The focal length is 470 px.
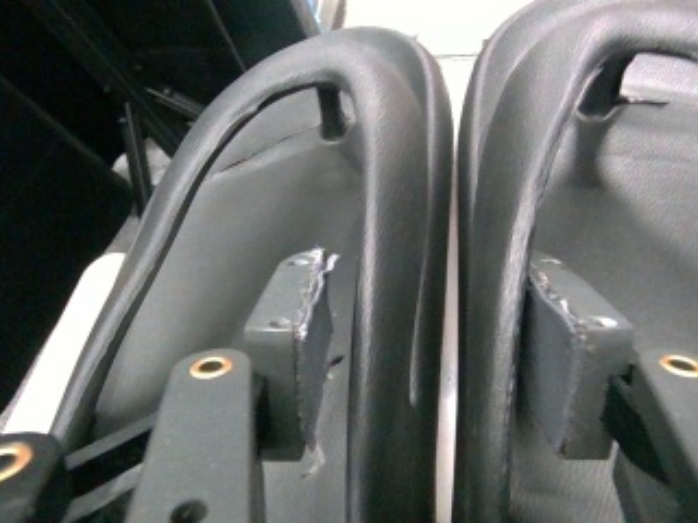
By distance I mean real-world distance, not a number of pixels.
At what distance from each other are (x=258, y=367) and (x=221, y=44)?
1.098m

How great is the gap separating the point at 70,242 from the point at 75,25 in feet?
1.518

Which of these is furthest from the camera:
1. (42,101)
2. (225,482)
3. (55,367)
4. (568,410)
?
(42,101)

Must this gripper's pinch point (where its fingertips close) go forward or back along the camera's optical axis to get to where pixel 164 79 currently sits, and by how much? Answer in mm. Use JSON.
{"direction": "forward", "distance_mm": 1100}

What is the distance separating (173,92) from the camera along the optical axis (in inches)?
49.21

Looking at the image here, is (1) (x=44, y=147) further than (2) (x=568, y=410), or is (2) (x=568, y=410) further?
(1) (x=44, y=147)

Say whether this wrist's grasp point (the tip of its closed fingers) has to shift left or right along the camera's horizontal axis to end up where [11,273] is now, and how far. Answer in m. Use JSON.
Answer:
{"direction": "left", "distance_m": 0.688}

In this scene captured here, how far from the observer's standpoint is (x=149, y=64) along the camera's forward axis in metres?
1.168

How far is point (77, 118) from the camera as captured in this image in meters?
1.152

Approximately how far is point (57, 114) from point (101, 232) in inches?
10.96

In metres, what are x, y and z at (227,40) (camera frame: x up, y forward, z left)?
(0.461, 0.999, 0.250)

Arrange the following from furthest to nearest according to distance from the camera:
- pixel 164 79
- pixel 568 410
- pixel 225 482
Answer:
pixel 164 79, pixel 568 410, pixel 225 482

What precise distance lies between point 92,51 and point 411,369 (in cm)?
123.8

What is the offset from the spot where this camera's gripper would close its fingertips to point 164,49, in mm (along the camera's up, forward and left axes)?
(492, 988, 433)

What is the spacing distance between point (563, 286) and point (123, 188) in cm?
126.4

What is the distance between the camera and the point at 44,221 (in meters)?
1.029

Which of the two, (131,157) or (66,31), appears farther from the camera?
(131,157)

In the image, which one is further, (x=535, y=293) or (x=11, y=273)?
(x=11, y=273)

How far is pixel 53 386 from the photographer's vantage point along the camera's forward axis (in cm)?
40.8

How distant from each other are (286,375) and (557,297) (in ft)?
0.156

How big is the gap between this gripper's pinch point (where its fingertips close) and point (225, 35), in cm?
102.9

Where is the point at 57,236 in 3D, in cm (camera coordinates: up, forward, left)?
(5.4, 105.8, 62.8)

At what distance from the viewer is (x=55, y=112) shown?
43.46 inches

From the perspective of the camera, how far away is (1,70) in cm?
99.4

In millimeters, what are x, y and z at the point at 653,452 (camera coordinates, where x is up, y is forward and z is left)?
(-26, 62, -41)

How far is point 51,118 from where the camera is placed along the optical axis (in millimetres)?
1031

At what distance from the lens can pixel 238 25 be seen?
96.3cm
